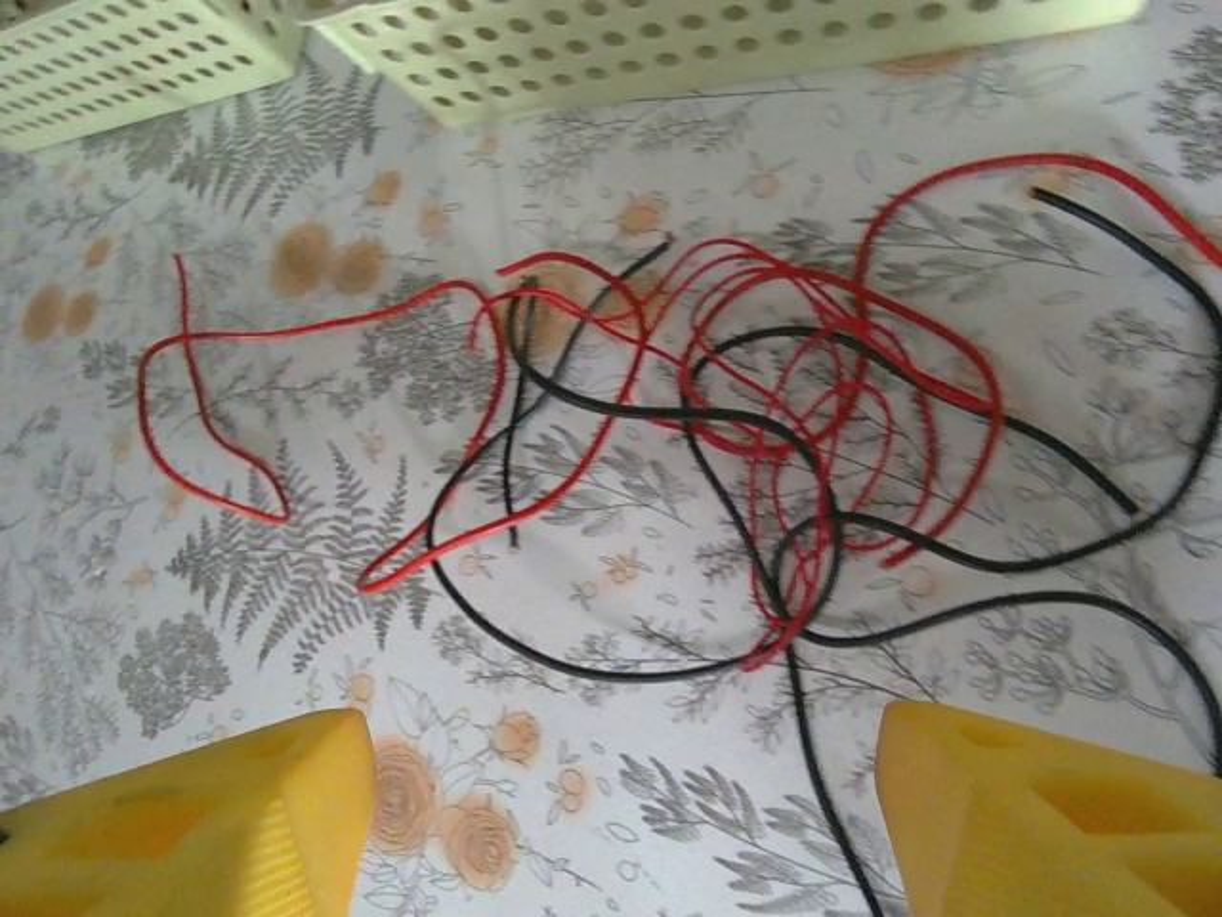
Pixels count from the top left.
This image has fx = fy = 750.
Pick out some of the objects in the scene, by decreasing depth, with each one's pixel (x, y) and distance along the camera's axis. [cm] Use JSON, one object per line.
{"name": "light green plastic basket", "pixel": [71, 69], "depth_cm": 40.1}
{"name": "light green plastic basket", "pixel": [466, 62], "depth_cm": 28.5}
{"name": "red wire", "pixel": [718, 274], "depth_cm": 26.9}

